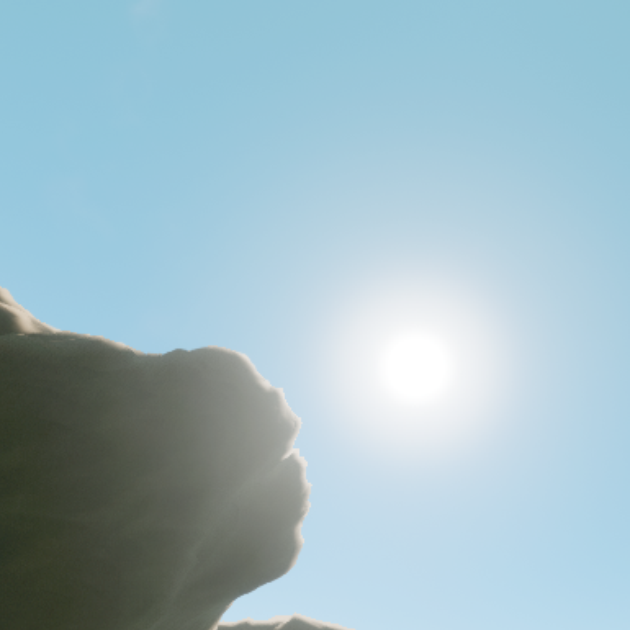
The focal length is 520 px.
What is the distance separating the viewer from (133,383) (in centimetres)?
2015

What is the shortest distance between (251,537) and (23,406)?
39.2 ft

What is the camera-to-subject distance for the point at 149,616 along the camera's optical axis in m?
16.4

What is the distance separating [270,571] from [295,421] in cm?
770

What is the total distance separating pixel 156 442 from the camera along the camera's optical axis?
17.6 m

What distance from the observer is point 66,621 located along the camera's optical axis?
13.7 meters

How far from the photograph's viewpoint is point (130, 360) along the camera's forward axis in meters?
21.9

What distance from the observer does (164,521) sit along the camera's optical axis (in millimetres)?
17216

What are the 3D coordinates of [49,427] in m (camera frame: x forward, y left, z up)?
(16.23, 8.11, -3.64)

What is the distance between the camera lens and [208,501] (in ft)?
62.6

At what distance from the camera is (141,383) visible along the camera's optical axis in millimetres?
20238

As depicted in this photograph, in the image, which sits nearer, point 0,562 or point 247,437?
point 0,562

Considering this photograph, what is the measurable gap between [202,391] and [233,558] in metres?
8.10

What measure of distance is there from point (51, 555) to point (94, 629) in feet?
8.19

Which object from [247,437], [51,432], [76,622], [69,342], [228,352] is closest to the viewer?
[76,622]

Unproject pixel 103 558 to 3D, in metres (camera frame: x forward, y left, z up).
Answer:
(15.57, 6.51, -7.65)

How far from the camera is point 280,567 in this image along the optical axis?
966 inches

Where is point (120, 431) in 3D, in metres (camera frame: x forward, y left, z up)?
(17.44, 6.45, -4.04)

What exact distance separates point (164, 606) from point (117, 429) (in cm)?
618

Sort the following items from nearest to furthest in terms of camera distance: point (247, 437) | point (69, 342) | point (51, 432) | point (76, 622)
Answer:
point (76, 622), point (51, 432), point (69, 342), point (247, 437)

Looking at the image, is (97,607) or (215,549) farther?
(215,549)

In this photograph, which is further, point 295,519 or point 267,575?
point 295,519

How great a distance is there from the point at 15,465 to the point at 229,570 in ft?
35.0
